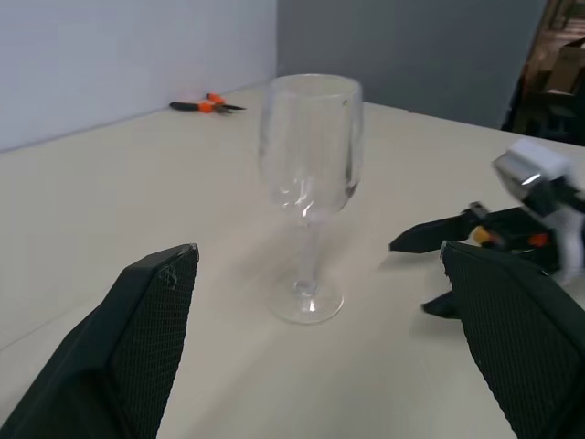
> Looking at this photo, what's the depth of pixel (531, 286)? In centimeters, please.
Approximately 6.9 cm.
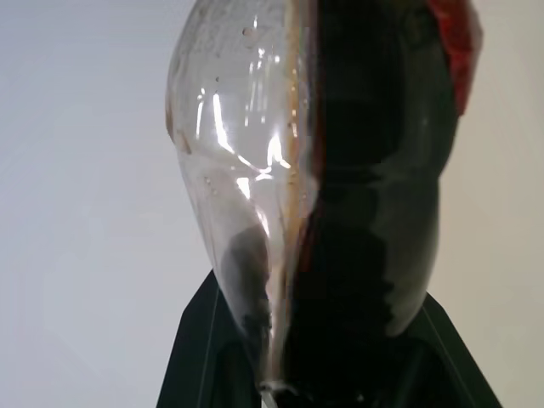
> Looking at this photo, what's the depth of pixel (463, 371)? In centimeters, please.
Approximately 6.2 cm.
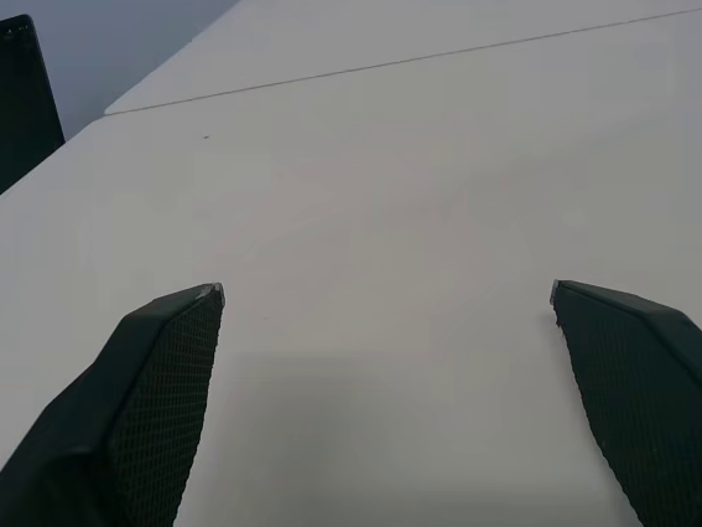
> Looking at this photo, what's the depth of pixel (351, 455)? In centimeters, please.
Approximately 9.7 cm.
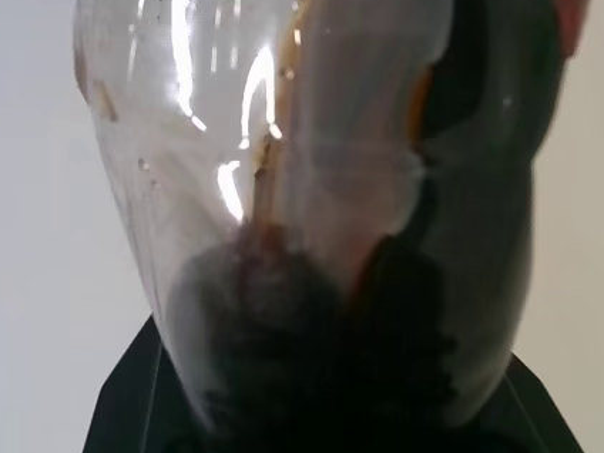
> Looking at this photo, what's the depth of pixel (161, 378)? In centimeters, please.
Approximately 6.7 cm.
